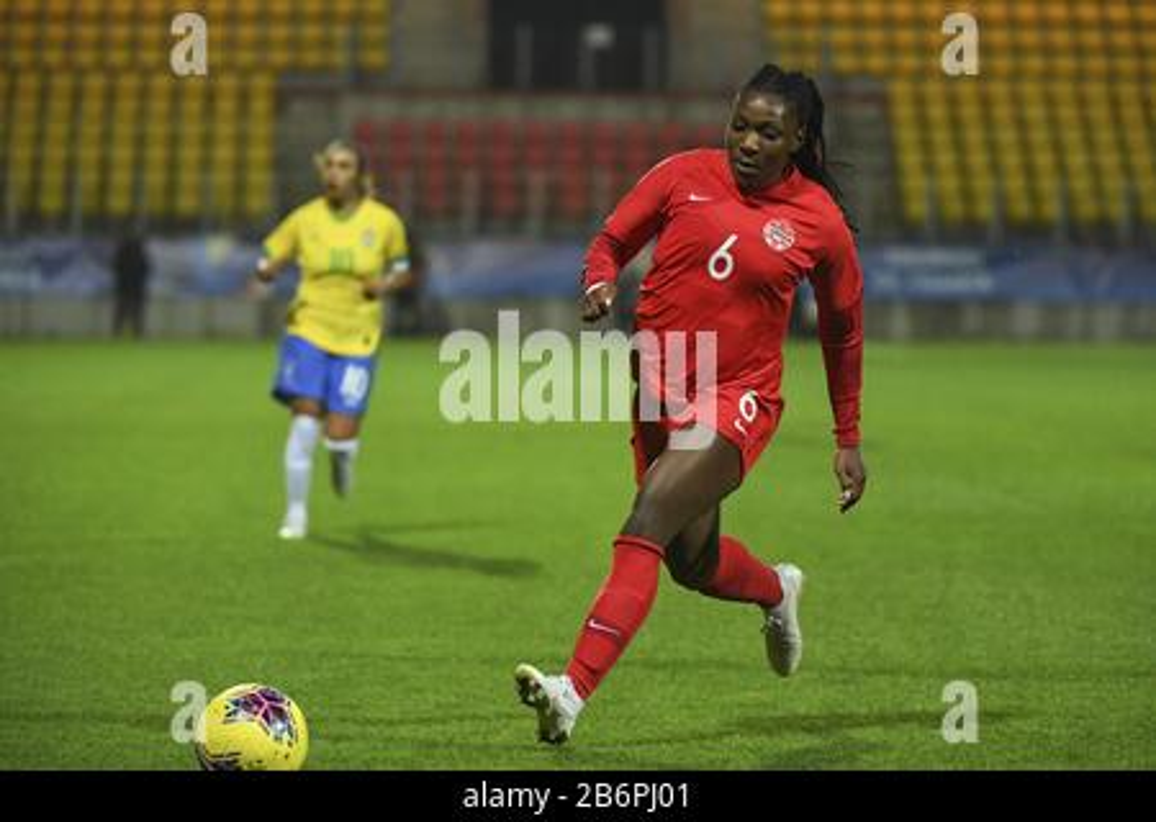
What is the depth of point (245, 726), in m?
14.23
